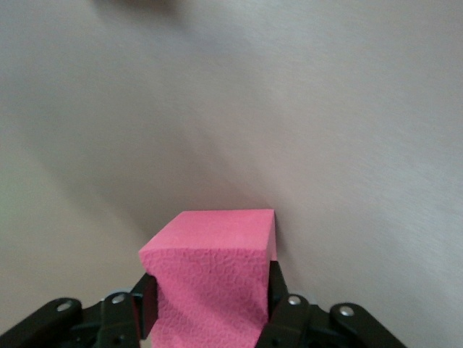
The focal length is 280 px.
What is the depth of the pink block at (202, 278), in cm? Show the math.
Physical span ≈ 5.3 cm
Endpoints: (157, 278), (268, 278)
Span in the image = 268 − 157 = 111 px
Distance = focal length × physical span / span in the image = 280 × 5.3 / 111 = 13.4 cm
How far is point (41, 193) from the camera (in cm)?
21.0
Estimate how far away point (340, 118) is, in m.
0.157
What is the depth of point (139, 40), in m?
0.175
